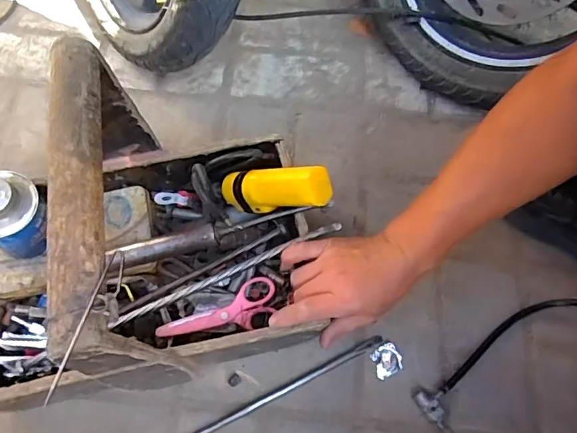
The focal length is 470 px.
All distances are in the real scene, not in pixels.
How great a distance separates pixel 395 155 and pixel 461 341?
25.1cm

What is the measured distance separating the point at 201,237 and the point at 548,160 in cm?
32.9

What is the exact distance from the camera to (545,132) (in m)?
0.380

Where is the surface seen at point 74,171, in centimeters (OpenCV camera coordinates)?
(-14.4, -3.1, 31.6)

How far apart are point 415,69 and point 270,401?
465 millimetres

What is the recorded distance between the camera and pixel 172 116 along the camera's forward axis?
2.149 ft

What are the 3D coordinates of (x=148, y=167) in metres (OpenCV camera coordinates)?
(-0.160, -0.057, 0.536)

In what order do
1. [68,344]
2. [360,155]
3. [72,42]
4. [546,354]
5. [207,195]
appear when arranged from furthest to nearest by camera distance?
[360,155], [546,354], [207,195], [72,42], [68,344]

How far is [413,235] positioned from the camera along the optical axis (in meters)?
0.434

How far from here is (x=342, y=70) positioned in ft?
2.296

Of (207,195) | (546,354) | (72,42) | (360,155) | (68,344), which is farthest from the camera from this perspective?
(360,155)

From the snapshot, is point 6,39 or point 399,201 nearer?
point 399,201

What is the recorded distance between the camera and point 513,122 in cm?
38.3

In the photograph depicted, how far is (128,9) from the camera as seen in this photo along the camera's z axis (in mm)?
632

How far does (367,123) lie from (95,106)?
16.01 inches

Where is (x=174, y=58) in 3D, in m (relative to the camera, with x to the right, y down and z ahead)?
(-0.141, -0.196, 0.570)

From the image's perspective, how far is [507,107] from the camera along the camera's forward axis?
15.02 inches

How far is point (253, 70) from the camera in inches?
27.30

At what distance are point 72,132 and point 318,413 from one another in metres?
0.383

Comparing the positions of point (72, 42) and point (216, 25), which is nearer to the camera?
point (72, 42)

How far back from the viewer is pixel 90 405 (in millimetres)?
515

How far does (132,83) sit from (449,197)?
0.487 m

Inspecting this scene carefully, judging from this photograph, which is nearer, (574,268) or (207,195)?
(207,195)
